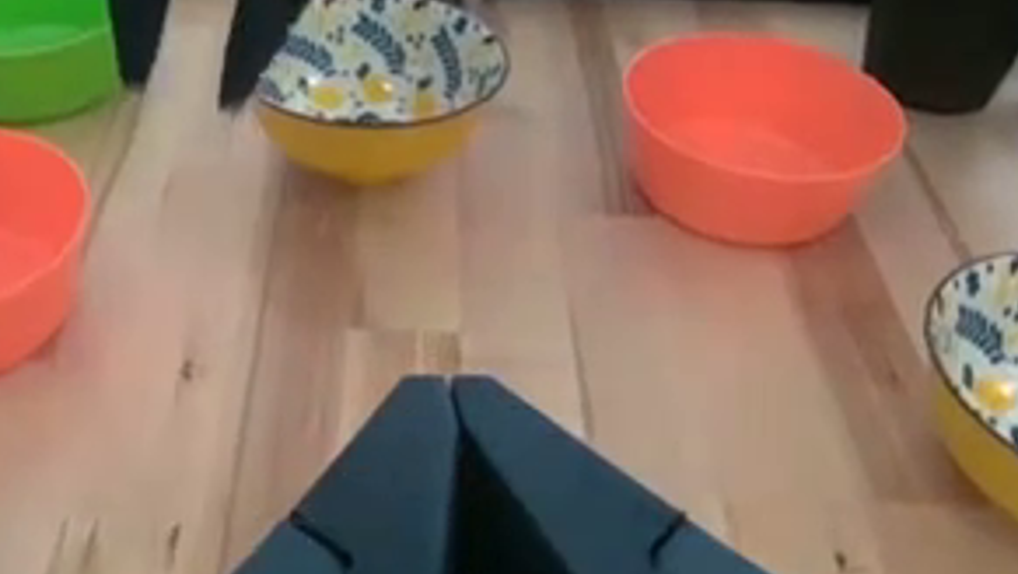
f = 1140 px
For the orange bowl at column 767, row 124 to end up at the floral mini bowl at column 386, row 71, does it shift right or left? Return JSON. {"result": "left"}
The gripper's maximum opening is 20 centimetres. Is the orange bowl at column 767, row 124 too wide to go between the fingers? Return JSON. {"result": false}
